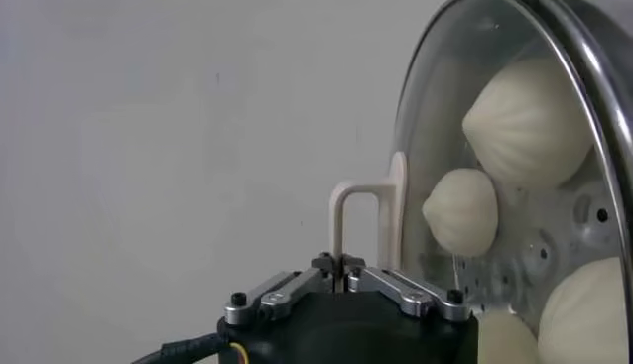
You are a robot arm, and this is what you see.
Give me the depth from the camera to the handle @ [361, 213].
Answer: 51.9 cm
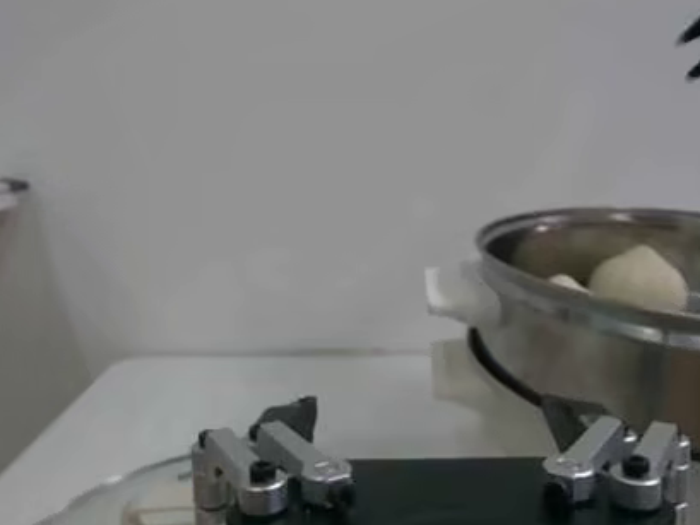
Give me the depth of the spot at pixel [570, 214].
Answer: 47.4 cm
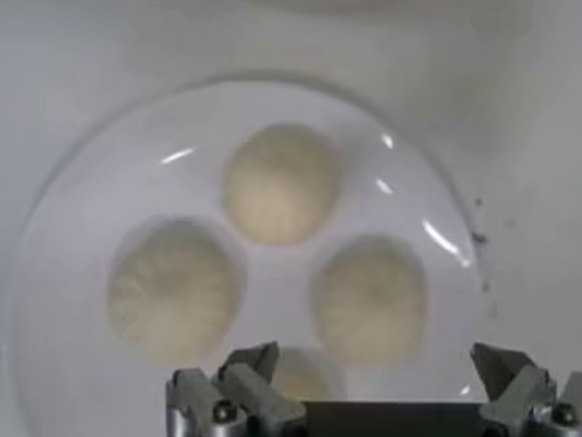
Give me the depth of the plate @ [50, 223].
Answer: 34.4 cm
